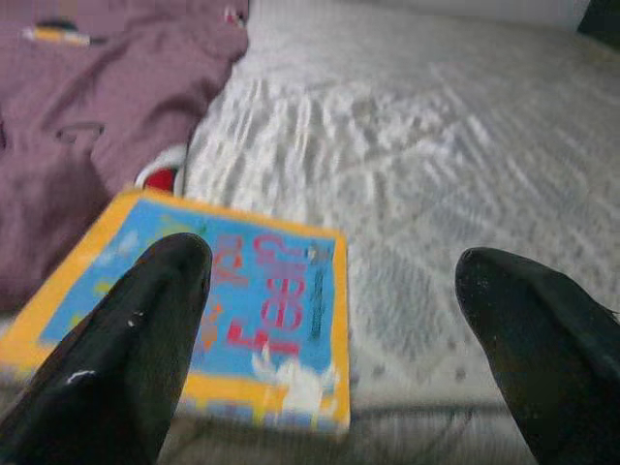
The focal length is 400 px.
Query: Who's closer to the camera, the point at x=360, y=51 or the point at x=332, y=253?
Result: From the camera's viewpoint, the closer of the point at x=360, y=51 and the point at x=332, y=253 is the point at x=332, y=253.
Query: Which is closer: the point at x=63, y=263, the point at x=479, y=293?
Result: Comparing the point at x=63, y=263 and the point at x=479, y=293, the smaller distance from the camera belongs to the point at x=479, y=293.
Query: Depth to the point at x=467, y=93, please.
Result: The distance between the lens and the point at x=467, y=93 is 27.9 in.
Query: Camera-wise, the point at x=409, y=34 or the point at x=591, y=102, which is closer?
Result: Depth-wise, of the point at x=409, y=34 and the point at x=591, y=102, the nearer is the point at x=591, y=102.
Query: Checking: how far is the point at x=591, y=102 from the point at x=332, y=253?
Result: Measured in 3D, the distance from the point at x=591, y=102 to the point at x=332, y=253 is 29.9 in.
